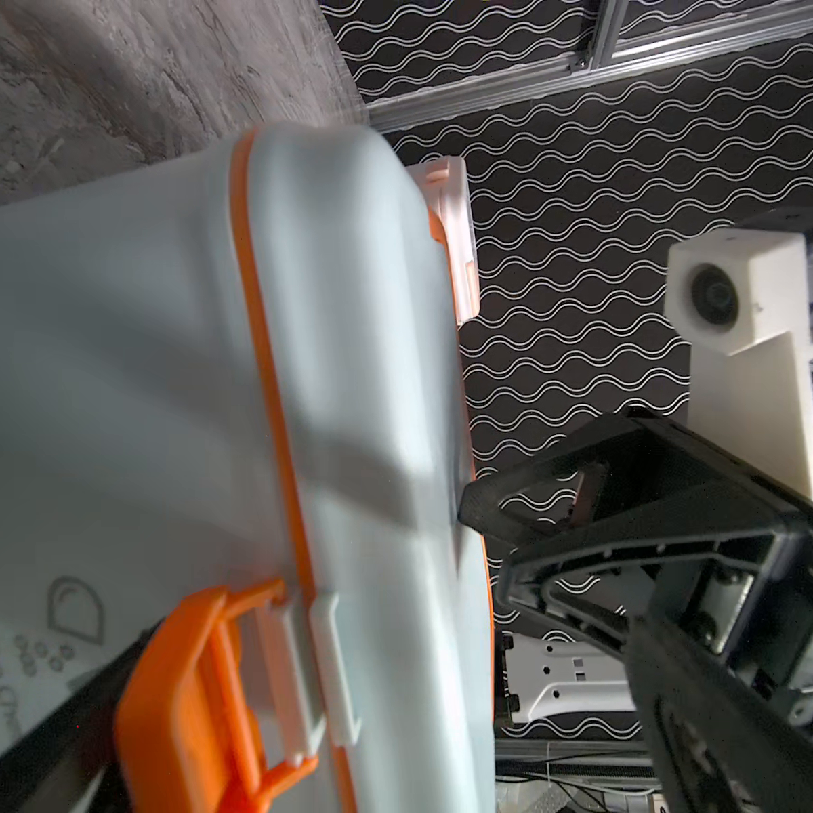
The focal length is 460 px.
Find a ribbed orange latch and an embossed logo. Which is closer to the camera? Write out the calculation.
Ribbed orange latch: at (199, 676), depth ≈ 7.2 cm
Embossed logo: at (79, 619), depth ≈ 11.2 cm
Depths: 7.2 < 11.2
Answer: ribbed orange latch
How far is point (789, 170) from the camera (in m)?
0.694
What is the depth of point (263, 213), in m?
0.084
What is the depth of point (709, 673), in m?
0.074
